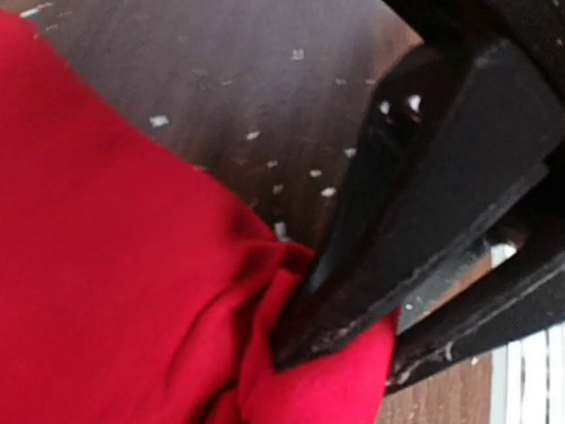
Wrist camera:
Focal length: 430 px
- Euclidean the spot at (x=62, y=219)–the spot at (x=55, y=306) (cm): 1.8
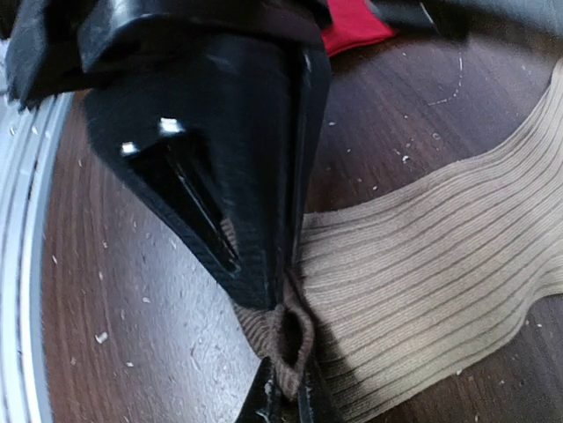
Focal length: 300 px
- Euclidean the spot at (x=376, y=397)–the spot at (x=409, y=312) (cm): 3.3
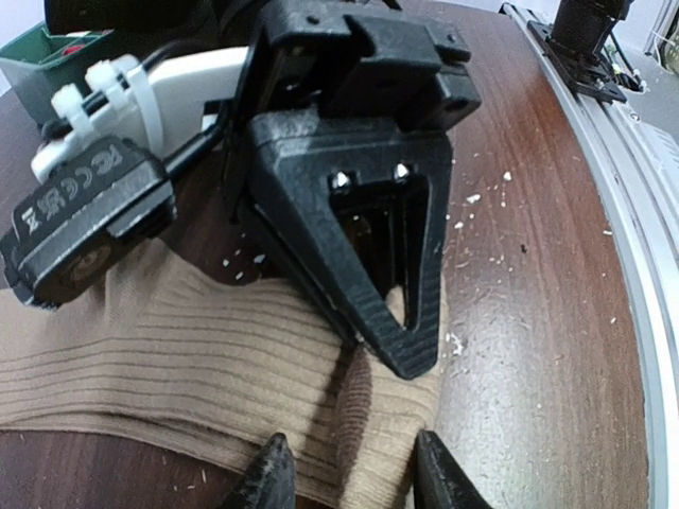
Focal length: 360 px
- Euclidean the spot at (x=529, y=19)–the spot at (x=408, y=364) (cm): 55.4
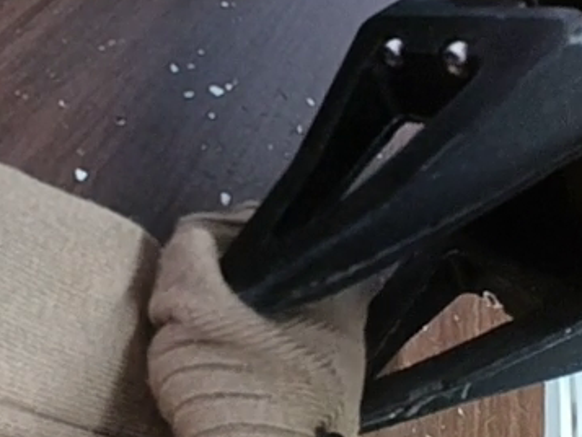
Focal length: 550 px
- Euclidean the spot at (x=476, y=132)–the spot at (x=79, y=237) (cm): 7.3
